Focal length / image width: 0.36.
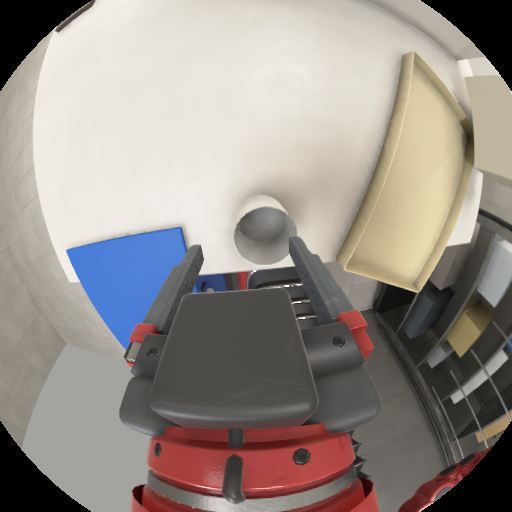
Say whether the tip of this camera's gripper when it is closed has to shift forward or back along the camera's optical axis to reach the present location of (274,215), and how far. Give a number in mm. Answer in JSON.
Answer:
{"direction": "forward", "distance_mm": 83}

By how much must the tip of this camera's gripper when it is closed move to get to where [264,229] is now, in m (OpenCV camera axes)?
(0.022, -0.031, 0.092)

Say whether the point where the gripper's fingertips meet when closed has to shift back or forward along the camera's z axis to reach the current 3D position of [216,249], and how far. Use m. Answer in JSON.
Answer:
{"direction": "forward", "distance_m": 0.104}

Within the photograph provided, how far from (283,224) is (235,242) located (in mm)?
88

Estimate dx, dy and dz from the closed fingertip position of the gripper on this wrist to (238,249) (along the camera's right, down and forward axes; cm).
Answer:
(-1.0, 0.0, 3.5)

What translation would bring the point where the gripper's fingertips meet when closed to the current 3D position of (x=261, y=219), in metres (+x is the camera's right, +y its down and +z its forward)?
(0.017, -0.044, 0.085)

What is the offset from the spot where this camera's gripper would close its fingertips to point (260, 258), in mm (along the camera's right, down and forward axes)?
(15, 10, 54)

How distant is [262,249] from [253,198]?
0.068 meters

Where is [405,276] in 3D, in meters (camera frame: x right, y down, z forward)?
(0.349, 0.048, 0.327)

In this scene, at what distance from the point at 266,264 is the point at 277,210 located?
0.276 feet

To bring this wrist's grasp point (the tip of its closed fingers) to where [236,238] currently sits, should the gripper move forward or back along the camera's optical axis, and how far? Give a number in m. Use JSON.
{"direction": "forward", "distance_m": 0.046}

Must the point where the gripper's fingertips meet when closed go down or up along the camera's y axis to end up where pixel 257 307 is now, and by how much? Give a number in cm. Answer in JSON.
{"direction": "down", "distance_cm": 2.0}

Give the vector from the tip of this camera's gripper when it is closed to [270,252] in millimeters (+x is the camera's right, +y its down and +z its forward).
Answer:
(28, 3, 65)

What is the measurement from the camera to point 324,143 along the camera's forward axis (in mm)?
206

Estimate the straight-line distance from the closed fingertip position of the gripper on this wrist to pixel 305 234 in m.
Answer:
0.134

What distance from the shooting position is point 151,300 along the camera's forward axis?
0.989 ft

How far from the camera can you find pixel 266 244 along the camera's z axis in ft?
0.843

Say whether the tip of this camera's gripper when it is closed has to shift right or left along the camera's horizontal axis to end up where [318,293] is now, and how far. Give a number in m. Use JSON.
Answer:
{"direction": "right", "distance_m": 0.044}

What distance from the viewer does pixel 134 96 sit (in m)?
0.149

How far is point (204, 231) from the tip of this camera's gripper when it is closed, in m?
0.114
